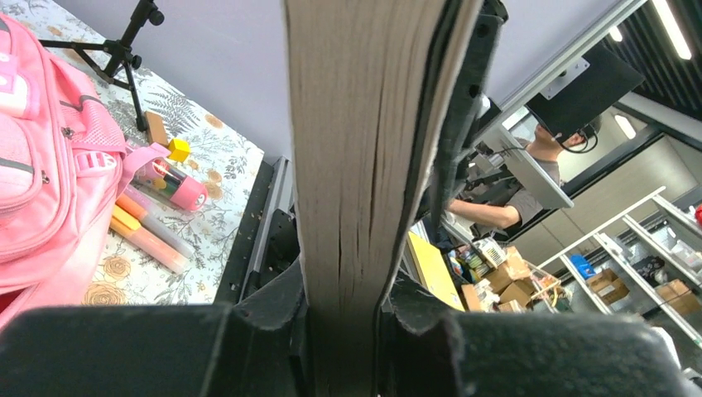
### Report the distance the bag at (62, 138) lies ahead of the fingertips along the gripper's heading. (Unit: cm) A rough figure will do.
20 centimeters from the fingertips.

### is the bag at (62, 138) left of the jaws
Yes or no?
yes

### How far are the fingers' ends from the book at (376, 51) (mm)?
The book at (376, 51) is 100 millimeters away.

